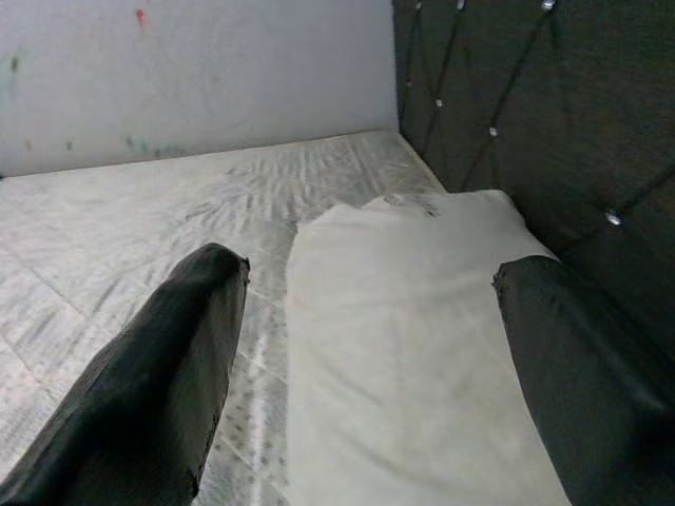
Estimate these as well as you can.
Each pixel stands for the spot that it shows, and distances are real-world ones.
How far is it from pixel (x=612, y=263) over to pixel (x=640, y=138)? 12.1 cm
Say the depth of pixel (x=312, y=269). 50.0 cm
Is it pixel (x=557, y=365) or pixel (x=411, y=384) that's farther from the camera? pixel (x=411, y=384)
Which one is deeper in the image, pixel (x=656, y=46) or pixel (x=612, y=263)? pixel (x=612, y=263)
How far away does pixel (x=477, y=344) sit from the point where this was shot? 30.9 cm
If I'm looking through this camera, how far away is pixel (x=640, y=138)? 36.4 cm
